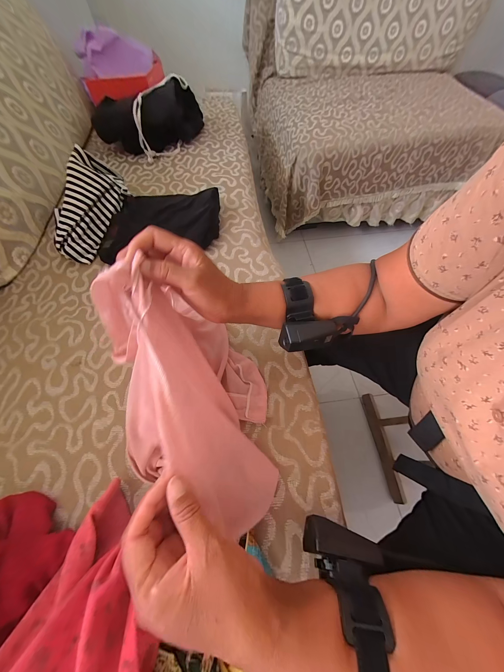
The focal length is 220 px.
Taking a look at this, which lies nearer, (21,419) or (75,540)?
(75,540)

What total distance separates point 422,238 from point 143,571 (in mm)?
383

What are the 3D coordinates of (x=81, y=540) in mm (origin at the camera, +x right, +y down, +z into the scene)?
(-178, 213, 233)

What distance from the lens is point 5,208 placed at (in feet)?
1.511

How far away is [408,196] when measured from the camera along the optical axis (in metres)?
0.949

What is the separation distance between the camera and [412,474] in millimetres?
360

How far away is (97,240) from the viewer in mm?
511

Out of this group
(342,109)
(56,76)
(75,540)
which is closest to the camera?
(75,540)

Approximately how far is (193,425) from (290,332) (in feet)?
0.482

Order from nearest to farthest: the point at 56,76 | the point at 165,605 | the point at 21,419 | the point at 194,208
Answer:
the point at 165,605, the point at 21,419, the point at 194,208, the point at 56,76

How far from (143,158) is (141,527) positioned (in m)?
0.881

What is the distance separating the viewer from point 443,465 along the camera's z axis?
0.315 metres

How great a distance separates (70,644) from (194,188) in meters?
0.787

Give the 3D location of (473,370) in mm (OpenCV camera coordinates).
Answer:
(221, 35, 222)

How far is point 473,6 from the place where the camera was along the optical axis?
2.818ft

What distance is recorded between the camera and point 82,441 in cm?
32.1

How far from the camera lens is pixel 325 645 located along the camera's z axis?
15.3 cm

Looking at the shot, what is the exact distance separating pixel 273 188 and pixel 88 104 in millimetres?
700

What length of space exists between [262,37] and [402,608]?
5.007 feet

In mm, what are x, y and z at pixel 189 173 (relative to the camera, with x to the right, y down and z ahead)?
(-180, -465, 637)

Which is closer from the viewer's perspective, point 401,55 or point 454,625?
point 454,625

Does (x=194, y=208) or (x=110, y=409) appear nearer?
(x=110, y=409)

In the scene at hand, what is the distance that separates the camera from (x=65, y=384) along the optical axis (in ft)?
1.195
